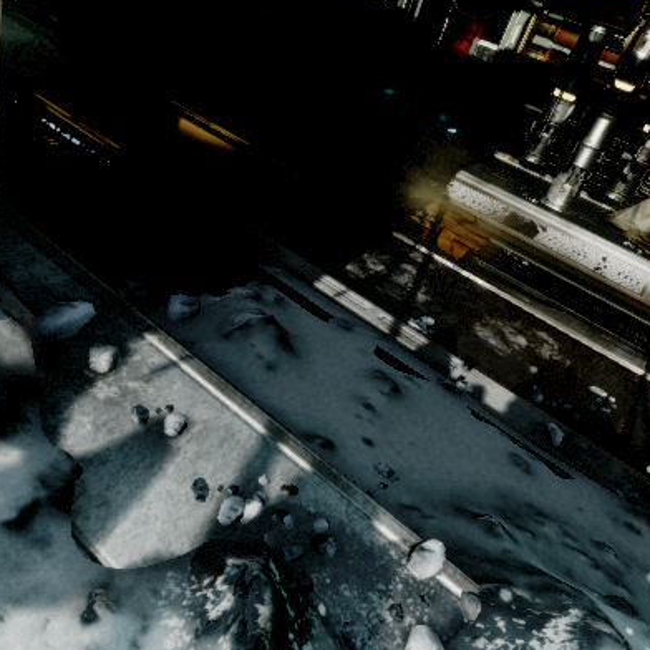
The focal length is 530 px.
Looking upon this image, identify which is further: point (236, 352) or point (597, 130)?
point (597, 130)

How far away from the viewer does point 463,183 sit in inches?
262

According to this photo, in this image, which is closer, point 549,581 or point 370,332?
point 549,581

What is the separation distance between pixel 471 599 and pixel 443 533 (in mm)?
432

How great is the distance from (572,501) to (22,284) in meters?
2.84

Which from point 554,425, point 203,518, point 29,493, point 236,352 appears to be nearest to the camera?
point 29,493

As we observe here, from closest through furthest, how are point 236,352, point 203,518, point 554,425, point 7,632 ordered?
1. point 7,632
2. point 203,518
3. point 236,352
4. point 554,425

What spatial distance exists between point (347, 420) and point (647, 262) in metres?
4.81

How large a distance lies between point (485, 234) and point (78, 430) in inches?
202

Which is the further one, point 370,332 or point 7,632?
point 370,332

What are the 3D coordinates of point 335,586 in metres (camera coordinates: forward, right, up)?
(1.54, 0.03, -0.76)

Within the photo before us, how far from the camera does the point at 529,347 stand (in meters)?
4.19

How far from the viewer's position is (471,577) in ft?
5.80

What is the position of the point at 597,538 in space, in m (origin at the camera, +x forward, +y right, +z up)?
(2.50, 1.31, -1.02)

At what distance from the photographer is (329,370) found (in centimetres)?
305

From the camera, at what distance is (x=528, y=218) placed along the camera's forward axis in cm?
632

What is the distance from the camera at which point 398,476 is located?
2.44 m

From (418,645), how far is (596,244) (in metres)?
5.69

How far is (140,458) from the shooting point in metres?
1.71

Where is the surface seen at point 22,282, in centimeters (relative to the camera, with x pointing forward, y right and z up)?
(226, -126, 18)

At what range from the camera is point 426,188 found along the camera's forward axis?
22.1ft

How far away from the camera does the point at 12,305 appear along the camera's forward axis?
63.4 inches

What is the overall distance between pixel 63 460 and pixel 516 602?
143cm
